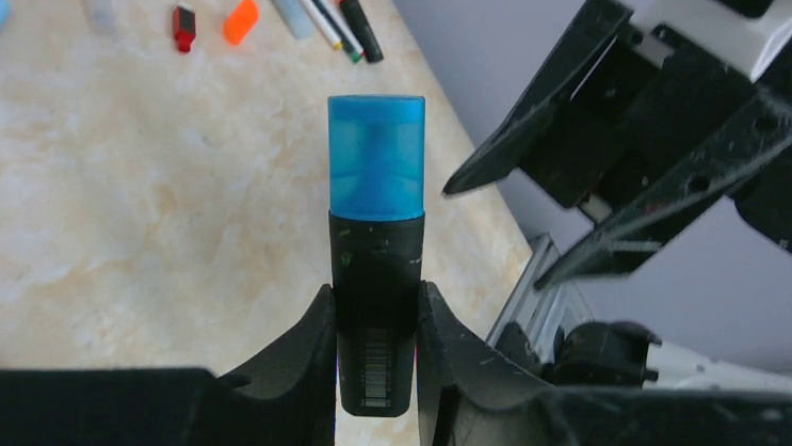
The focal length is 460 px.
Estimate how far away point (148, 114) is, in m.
0.307
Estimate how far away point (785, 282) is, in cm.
57.7
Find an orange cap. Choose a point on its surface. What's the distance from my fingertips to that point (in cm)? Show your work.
Where the fingertips would meet: at (381, 293), depth ≈ 14.9 cm
Orange cap: at (240, 20), depth ≈ 36.6 cm
Forward = object depth - fingertip depth = 36.6 - 14.9 = 21.7 cm
Right of the fingertips ≈ -11.3 cm
Down from the fingertips ≈ -18.9 cm
Distance = √(forward² + right² + down²) = √(21.7² + (-11.3)² + (-18.9)²) = 30.9 cm
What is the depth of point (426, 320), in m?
0.109
